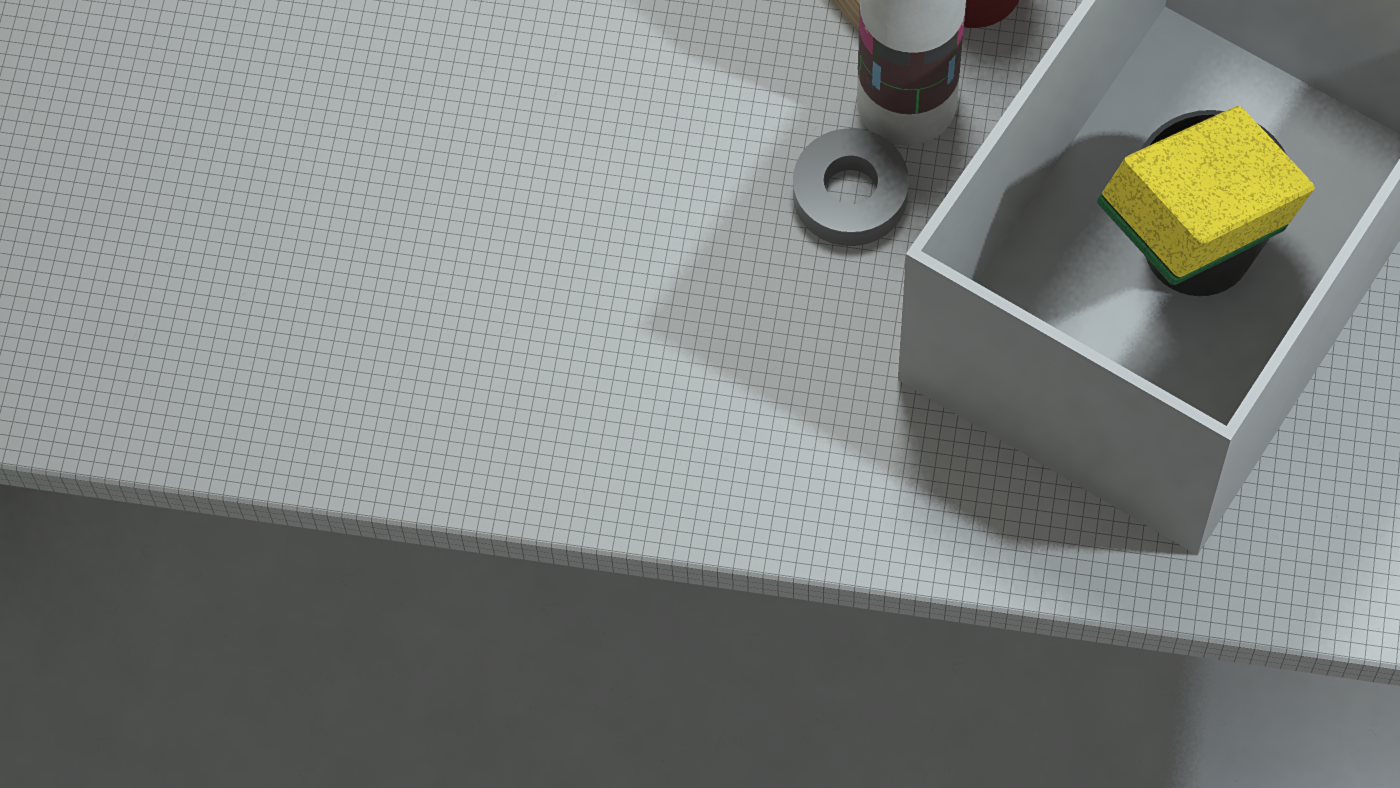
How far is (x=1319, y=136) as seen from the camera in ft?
7.068

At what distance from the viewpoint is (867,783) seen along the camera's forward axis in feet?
8.667

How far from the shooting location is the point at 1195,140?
1995mm

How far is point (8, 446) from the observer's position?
6.887ft

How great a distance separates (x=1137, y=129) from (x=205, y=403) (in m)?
0.573

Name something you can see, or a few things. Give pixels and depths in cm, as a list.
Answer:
- sponge (1205, 194): 197.1 cm

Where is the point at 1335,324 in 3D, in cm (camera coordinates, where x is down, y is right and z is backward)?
(-3.9, 36.0, -205.8)

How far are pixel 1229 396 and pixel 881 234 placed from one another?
0.224 metres

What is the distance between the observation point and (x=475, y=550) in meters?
2.093

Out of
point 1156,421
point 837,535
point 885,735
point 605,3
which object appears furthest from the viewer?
point 885,735

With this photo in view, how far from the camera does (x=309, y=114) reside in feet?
7.152

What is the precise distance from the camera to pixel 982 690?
8.752ft

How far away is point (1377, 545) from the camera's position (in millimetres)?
2055

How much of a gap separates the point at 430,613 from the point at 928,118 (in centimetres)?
73.4

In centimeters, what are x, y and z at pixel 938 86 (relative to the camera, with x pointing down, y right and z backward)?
(-17.8, 13.8, -210.3)

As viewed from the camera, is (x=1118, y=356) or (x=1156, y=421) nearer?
(x=1156, y=421)

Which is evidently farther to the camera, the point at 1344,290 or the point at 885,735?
the point at 885,735

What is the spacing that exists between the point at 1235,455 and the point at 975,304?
6.41 inches
